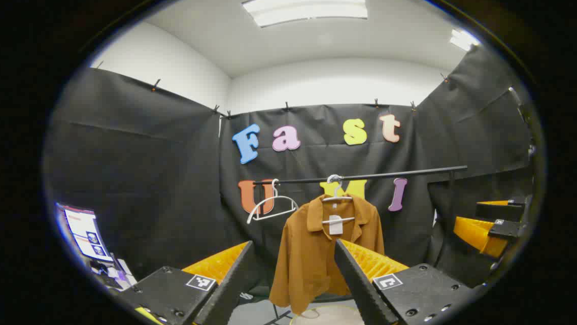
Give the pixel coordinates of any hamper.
I don't see any hamper in this image.
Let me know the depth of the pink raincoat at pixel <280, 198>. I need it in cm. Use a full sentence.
No pink raincoat in view, so I can't say.
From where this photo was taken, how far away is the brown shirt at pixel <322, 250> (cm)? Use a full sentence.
In this image, the depth of the brown shirt at pixel <322, 250> is roughly 48.1 centimetres.
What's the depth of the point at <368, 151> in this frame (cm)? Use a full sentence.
The point at <368, 151> sits 106.0 centimetres from the camera.
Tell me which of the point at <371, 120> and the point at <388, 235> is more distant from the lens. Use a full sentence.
Checking the point at <371, 120> against the point at <388, 235>, the farther from the camera turns out to be the point at <371, 120>.
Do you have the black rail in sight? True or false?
True
